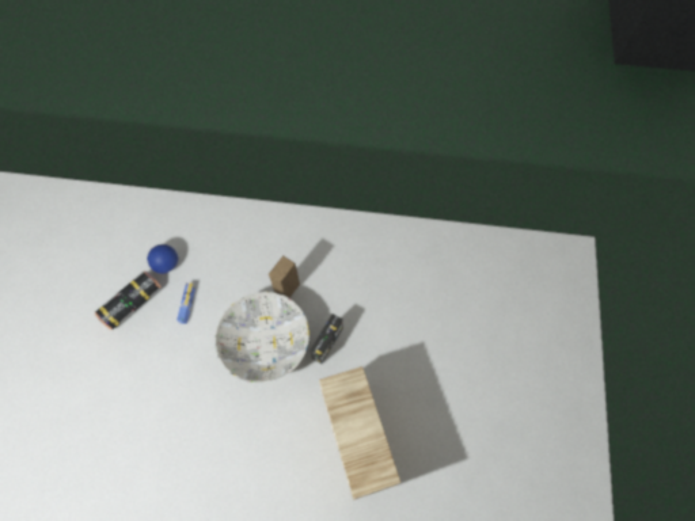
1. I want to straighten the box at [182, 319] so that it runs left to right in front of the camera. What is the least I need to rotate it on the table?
About 84°.
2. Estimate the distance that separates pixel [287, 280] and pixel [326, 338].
About 14.1 centimetres.
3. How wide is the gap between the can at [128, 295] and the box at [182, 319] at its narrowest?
About 5.0 centimetres.
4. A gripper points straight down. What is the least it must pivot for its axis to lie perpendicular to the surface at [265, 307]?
About 52°.
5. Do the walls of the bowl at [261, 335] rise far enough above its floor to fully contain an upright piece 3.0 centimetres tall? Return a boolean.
True
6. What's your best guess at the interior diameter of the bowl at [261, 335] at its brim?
About 18.0 centimetres.
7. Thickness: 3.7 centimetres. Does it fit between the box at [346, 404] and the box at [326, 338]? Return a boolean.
True
